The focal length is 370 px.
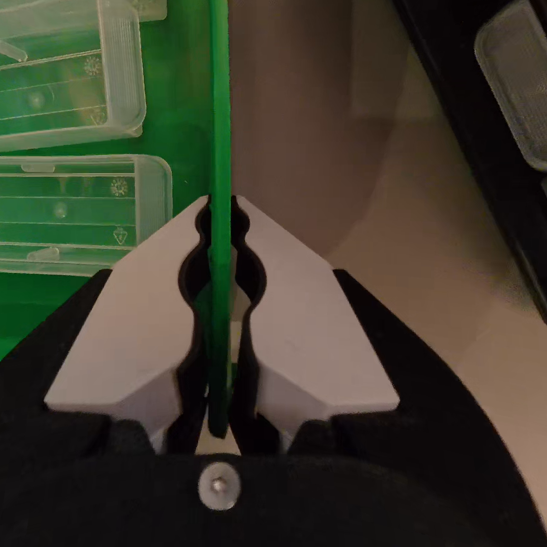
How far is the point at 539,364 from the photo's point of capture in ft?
0.658

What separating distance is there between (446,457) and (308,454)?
2.2 centimetres

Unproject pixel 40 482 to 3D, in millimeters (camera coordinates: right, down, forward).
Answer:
(-32, 28, 49)

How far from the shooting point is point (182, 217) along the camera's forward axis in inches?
4.36

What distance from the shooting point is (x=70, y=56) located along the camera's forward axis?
0.519ft

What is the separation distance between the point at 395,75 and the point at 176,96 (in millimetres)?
106

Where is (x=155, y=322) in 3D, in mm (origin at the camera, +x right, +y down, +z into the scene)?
(-26, 10, 78)

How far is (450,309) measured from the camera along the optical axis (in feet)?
0.648

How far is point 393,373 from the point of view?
0.248ft

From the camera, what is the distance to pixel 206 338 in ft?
0.501

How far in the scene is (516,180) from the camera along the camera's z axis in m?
0.159

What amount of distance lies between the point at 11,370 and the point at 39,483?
0.026m

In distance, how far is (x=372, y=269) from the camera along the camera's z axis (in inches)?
7.69

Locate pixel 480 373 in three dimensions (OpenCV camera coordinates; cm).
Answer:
(9.9, 4.7, 20.3)

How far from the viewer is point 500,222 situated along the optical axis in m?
0.174
